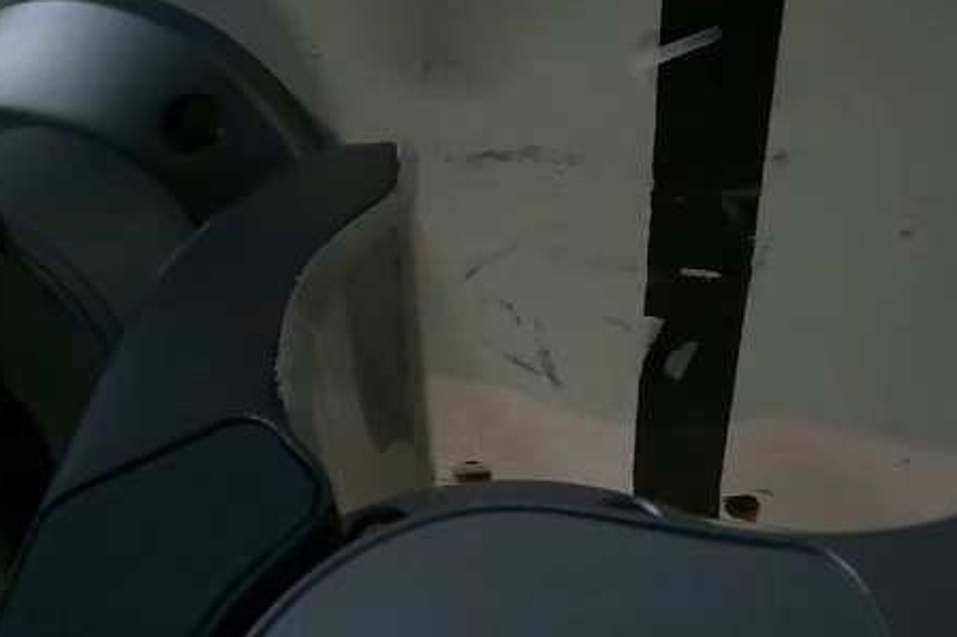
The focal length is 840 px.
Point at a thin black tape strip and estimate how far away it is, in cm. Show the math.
Location: (714, 167)
Opposite edges: (653, 161), (761, 174)
Size in the image = √((761 − 653)² + (174 − 161)²) = 109 px
Real size ≈ 2.0 cm
Depth = focal length × real size ÷ size in the image = 840 × 2.0 ÷ 109 = 15.4 cm
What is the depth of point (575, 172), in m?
0.168
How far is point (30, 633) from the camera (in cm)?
6.1
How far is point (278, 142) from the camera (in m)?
0.172
